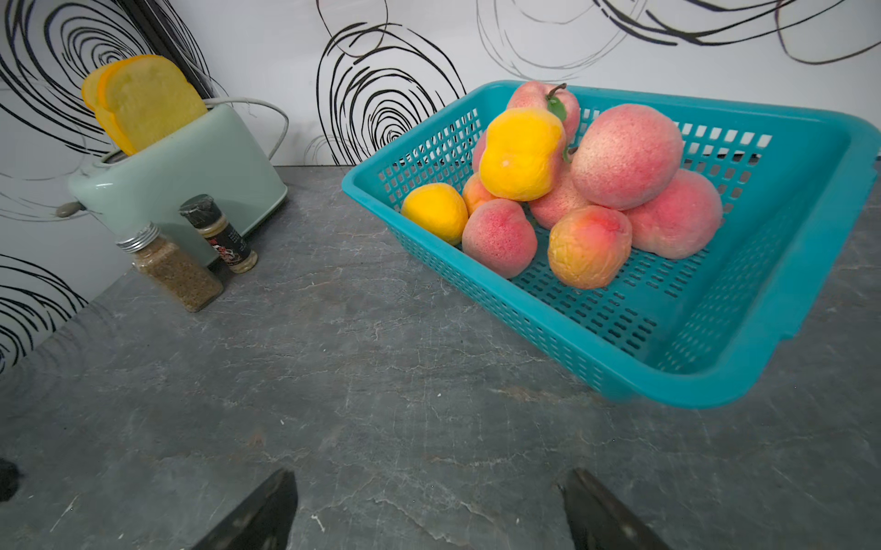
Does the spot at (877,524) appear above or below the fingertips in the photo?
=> Below.
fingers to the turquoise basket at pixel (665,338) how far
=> 9.5 in.
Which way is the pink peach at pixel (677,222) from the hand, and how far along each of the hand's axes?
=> 7.9 in to the right, 0.4 in up, 7.2 in forward.
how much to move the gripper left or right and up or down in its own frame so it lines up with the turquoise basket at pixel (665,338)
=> 7.4 in to the right, 2.6 in down.
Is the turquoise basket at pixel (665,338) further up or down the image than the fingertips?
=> Up.
